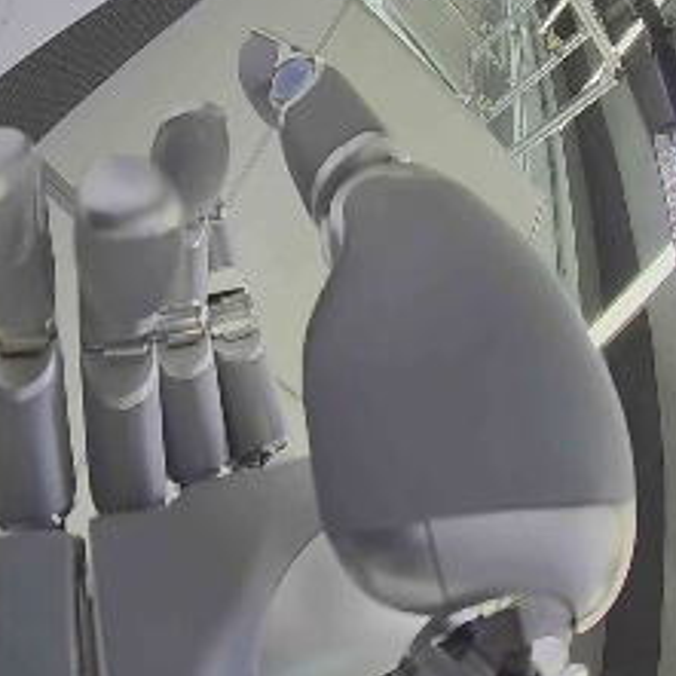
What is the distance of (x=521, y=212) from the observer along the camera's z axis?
134.1 centimetres

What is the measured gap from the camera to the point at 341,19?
1.068 meters

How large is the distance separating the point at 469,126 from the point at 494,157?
128mm

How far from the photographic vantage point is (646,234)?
196.1 centimetres

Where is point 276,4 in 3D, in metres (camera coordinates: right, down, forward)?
(-0.160, -0.721, 0.947)

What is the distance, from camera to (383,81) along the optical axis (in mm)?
1123

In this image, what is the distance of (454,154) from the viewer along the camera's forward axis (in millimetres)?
1211

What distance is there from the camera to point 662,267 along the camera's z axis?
47.62 inches

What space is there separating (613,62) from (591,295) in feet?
4.056

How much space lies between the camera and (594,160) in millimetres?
2395

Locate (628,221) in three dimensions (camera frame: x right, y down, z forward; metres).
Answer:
(1.759, -0.461, 2.100)

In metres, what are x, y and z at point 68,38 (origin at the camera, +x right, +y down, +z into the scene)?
(-0.215, -0.182, 0.241)

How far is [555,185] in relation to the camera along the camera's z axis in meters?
2.382

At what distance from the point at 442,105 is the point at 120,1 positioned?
1.106 meters

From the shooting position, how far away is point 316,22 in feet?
3.356
